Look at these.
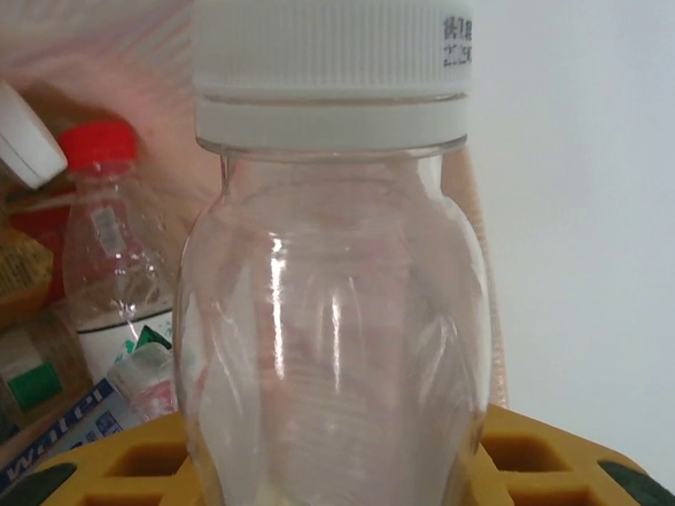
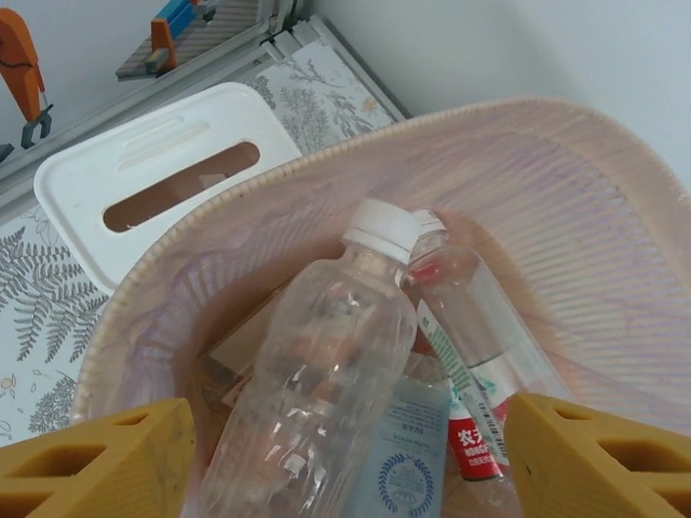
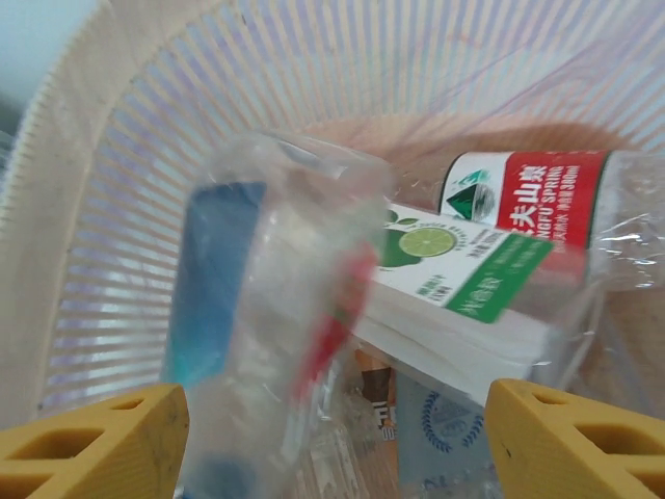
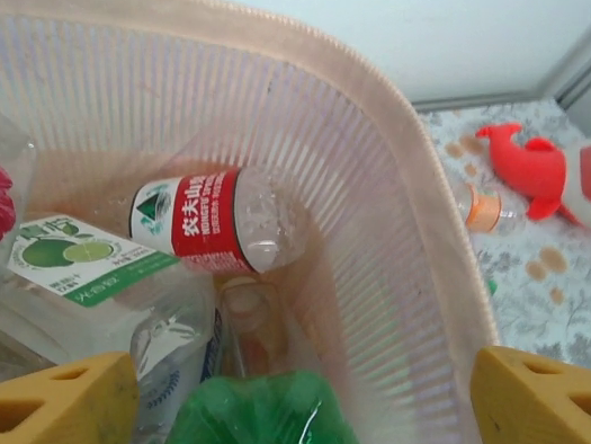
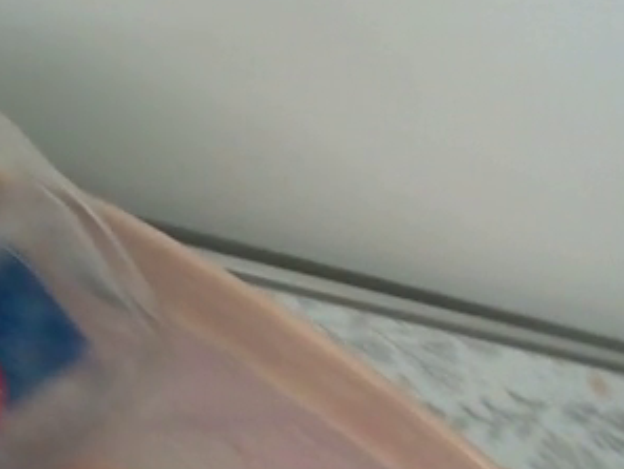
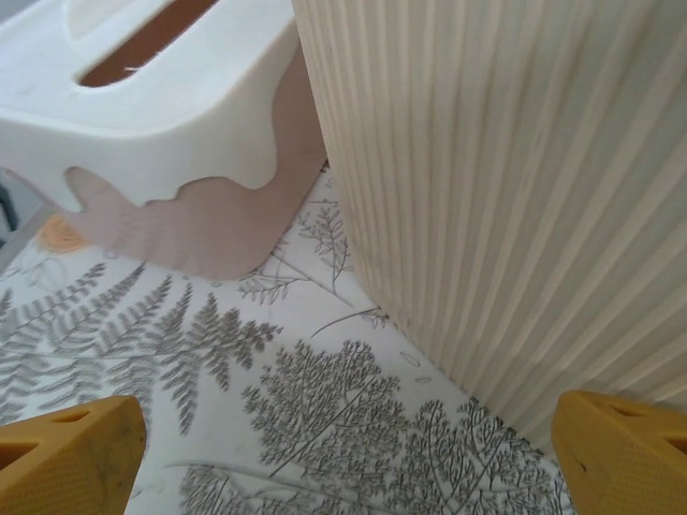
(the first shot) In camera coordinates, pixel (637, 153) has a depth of 30.0 centimeters.
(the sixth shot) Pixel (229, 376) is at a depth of 17.1 centimeters.
